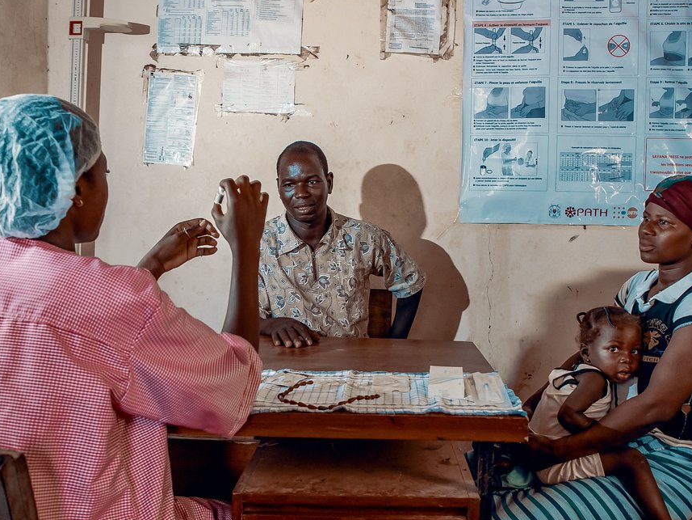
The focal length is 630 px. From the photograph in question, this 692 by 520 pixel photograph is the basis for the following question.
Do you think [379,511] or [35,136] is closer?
[35,136]

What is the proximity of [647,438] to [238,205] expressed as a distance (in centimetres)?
142

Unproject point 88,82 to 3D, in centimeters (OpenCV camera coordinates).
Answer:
(-138, -95, 341)

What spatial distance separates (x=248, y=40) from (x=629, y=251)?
225cm

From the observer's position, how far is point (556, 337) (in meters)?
3.29

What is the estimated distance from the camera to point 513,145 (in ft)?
10.5

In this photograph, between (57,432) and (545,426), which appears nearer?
(57,432)

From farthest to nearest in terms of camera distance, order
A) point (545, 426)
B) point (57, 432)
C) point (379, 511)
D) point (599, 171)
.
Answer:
point (599, 171) → point (545, 426) → point (379, 511) → point (57, 432)

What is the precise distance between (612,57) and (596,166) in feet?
1.79

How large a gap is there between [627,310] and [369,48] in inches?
73.2

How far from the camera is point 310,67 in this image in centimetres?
329

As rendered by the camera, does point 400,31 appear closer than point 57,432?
No

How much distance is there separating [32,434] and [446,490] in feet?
2.96

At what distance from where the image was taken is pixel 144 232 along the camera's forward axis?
3508mm

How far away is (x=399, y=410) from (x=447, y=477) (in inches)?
10.1

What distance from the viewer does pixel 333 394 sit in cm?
162

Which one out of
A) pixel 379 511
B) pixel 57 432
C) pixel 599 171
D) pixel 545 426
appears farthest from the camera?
pixel 599 171

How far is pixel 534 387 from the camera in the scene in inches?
131

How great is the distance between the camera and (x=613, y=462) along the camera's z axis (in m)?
1.83

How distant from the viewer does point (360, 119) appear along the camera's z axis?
3.29 meters

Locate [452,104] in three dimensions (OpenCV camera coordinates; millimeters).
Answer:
(549, -797, 3219)

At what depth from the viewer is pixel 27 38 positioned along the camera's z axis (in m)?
3.32

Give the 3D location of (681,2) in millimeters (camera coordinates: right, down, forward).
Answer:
(1652, -1265, 3032)
